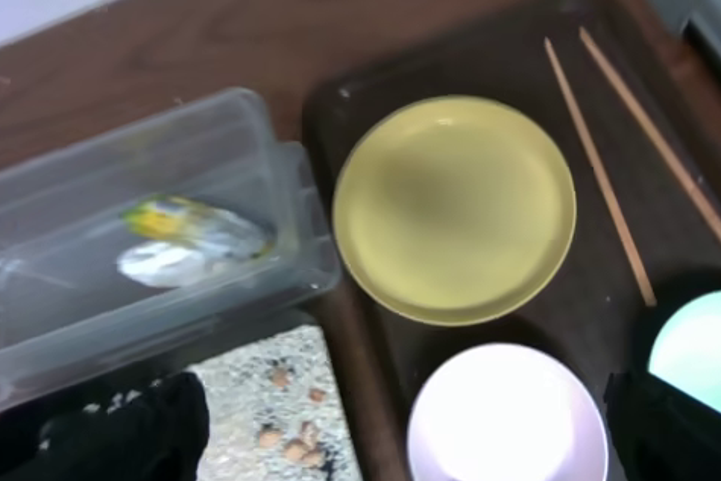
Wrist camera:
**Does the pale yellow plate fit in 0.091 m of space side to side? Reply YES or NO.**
NO.

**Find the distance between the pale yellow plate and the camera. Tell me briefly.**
0.394 m or so.

